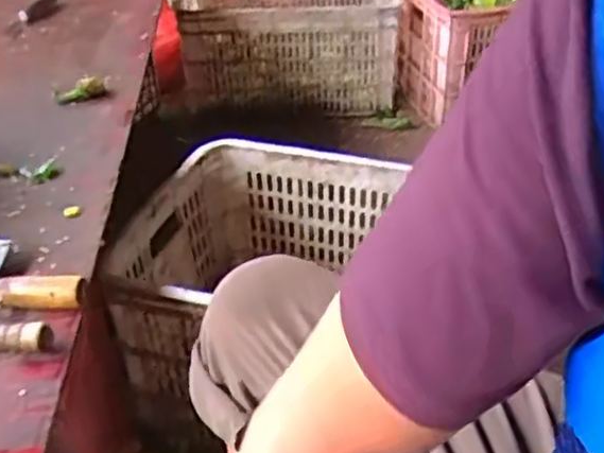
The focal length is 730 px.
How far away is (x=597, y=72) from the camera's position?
0.212 m

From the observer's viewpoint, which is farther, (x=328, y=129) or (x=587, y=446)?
(x=328, y=129)

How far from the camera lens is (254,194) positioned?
108.4 cm

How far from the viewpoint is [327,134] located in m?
1.665

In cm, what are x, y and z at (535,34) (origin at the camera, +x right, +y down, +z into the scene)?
(7.2, -5.9, 22.7)

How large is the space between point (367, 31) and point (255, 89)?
0.281 meters

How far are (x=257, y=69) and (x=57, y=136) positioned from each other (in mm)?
683

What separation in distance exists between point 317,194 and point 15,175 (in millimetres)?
404

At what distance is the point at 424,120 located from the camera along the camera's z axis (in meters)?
1.694

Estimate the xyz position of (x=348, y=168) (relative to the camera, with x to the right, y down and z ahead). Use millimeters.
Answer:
(65, -81, 1012)

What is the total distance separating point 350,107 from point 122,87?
70.3 cm

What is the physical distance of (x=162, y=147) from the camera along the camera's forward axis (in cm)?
166.0

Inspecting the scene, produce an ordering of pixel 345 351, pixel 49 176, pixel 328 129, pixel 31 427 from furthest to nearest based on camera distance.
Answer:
pixel 328 129 > pixel 49 176 > pixel 31 427 > pixel 345 351

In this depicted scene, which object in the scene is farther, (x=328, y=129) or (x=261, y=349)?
(x=328, y=129)

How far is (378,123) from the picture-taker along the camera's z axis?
168.1 centimetres

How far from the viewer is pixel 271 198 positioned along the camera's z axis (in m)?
1.088

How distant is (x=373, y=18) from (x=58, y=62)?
0.734 metres

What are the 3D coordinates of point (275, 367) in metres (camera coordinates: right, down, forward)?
(-0.019, 0.104, 0.528)

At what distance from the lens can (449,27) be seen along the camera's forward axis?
1.494 metres

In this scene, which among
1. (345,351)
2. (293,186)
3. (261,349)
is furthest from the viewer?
(293,186)

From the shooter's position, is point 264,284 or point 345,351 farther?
point 264,284

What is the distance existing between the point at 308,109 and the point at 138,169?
406 millimetres

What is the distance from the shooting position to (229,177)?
106.1cm
